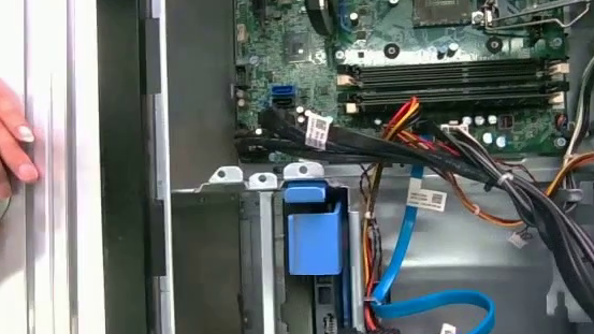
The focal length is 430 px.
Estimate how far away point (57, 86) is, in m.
0.37
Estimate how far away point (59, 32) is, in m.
0.37
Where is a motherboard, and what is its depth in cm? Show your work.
Position in the image: (361, 16)
Endpoints: (236, 38), (565, 38)
Apparent span = 565 - 236 = 329 px
Real span ≈ 24.3 cm
Distance from the camera = focal length · real span / apparent span = 430 · 24.3 / 329 = 31.8 cm
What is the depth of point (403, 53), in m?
0.32
